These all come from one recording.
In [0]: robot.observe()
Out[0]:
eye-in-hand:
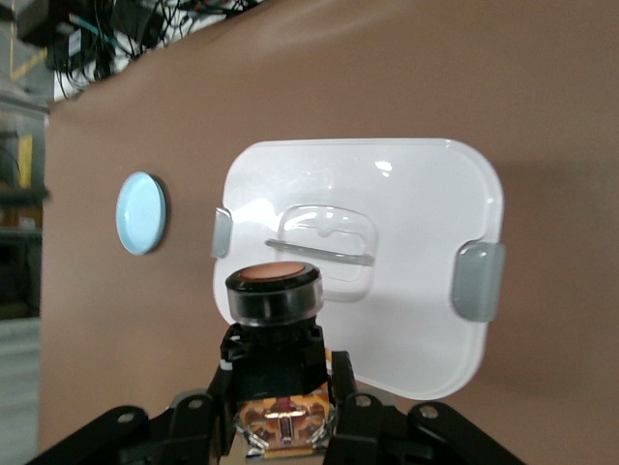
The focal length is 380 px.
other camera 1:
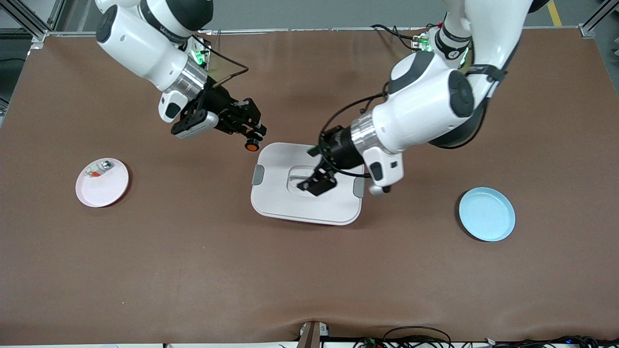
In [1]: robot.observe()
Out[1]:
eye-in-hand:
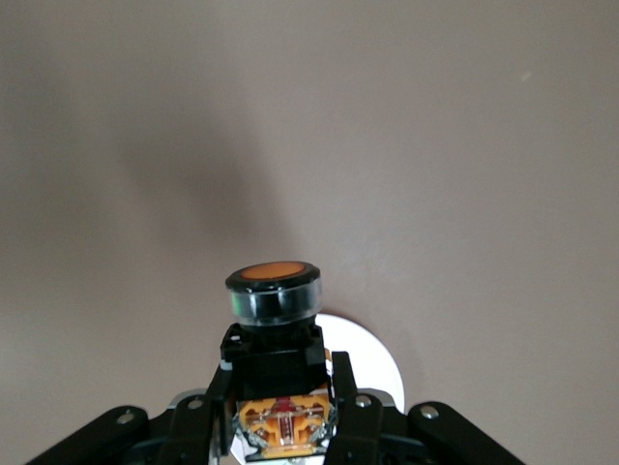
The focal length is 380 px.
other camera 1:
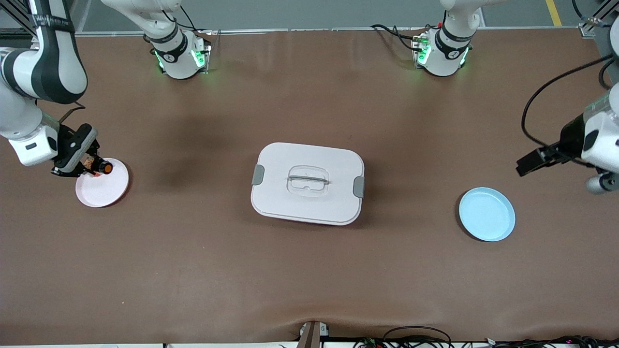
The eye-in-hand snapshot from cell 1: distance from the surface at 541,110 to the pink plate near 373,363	30.6 centimeters
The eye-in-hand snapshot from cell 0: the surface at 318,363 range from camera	13.2 centimeters
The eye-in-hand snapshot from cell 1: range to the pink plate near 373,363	37.7 centimeters
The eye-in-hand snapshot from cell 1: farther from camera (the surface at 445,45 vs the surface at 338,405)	the surface at 445,45
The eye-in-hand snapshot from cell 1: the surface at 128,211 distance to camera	36.4 centimeters
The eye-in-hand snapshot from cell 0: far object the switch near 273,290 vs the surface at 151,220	the surface at 151,220
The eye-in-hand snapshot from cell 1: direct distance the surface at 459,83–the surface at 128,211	34.8 centimeters
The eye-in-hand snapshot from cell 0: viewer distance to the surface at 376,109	53.7 centimeters
